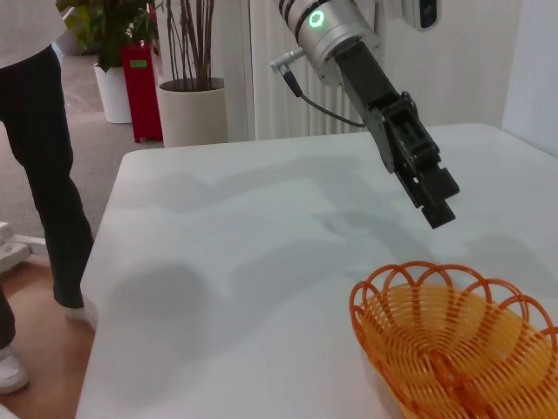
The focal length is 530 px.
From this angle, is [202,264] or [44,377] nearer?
[202,264]

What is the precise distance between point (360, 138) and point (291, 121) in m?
0.870

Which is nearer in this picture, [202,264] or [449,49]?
[202,264]

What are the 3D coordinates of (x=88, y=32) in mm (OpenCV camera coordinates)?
(-1017, -924, 2770)

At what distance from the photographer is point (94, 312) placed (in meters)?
0.434

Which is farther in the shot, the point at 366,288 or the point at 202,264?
the point at 202,264

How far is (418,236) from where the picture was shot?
1.724ft

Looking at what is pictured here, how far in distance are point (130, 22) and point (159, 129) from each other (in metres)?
0.578

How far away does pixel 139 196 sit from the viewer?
2.121 feet

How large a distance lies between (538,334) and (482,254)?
163 mm

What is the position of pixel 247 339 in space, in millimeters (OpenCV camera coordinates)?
(-27, 95, 391)

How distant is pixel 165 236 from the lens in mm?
546

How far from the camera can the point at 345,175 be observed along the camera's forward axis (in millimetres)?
686

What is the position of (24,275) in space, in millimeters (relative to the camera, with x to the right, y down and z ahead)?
(-909, 227, 1870)

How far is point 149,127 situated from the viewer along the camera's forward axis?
2985 millimetres

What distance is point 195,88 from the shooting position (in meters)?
2.136

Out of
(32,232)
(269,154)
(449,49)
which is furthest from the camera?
(32,232)

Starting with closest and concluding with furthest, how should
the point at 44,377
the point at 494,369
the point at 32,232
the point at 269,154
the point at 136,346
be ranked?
1. the point at 494,369
2. the point at 136,346
3. the point at 269,154
4. the point at 44,377
5. the point at 32,232

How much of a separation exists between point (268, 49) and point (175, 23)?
755 millimetres

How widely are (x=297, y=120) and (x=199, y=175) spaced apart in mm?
1008

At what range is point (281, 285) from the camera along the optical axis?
1.492ft

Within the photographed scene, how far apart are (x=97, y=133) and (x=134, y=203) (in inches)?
107.35

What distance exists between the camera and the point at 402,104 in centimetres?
40.3
